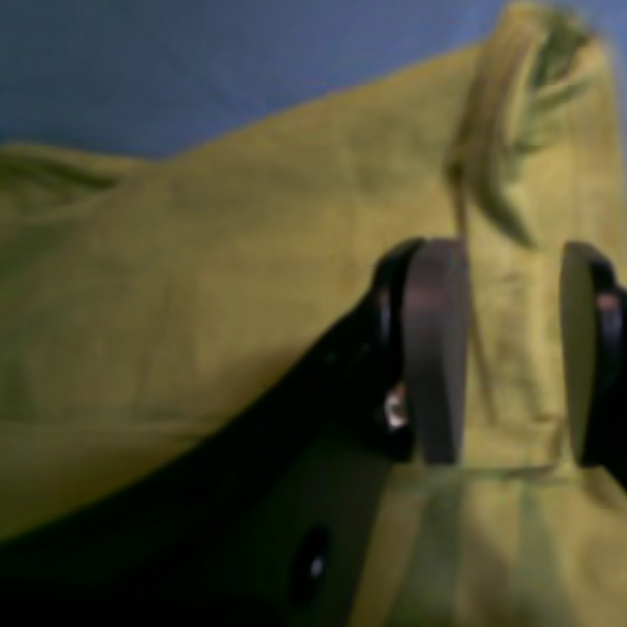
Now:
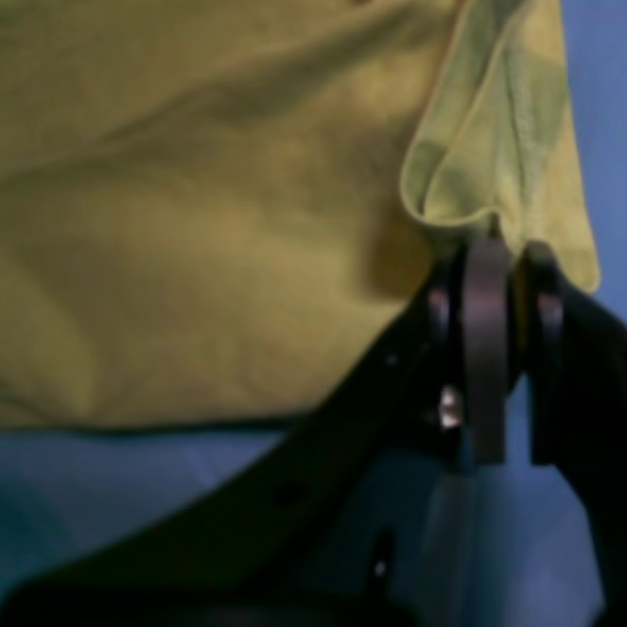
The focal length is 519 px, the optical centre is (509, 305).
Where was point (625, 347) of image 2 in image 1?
on the gripper
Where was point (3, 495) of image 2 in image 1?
out of view
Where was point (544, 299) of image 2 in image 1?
on the gripper
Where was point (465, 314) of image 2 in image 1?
on the gripper
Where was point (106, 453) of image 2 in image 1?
out of view
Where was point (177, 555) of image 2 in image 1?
on the gripper
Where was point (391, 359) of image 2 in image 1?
on the gripper
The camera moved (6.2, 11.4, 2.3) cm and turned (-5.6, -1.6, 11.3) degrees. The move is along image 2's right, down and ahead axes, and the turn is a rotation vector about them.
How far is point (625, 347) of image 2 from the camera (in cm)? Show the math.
Same point in image 1: it moves with the camera, so can't triangulate
Depth by eye ≈ 8.3 cm
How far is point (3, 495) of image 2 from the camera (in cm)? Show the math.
Same point in image 1: out of view, so can't triangulate
Depth by eye ≈ 15.7 cm
